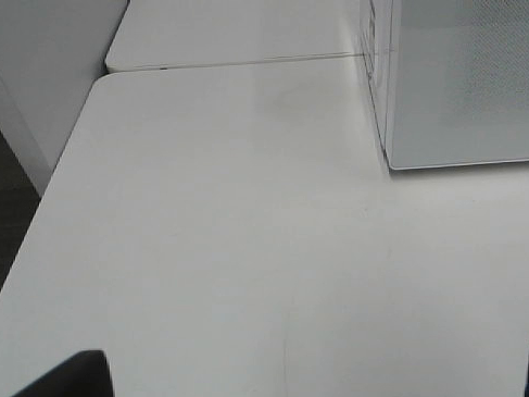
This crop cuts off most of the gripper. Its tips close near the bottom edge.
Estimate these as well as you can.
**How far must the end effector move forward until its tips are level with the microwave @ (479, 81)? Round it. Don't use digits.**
Thirty-six centimetres.

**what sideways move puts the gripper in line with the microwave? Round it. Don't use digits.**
Right by fourteen centimetres.

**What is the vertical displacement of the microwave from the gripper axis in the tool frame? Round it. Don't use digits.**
Up by four centimetres.

